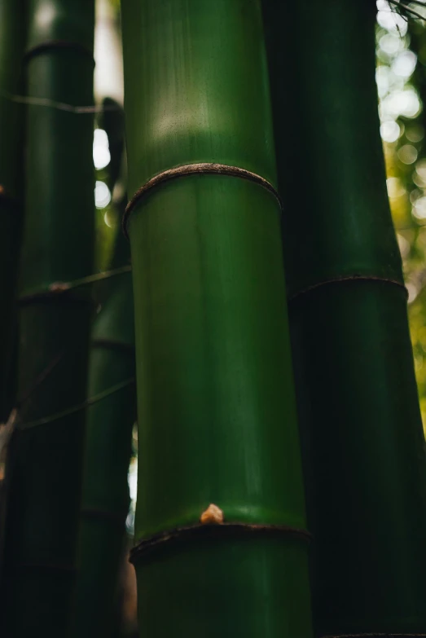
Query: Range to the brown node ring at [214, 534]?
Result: about 28.6 in
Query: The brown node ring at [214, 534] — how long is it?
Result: about 4.3 in
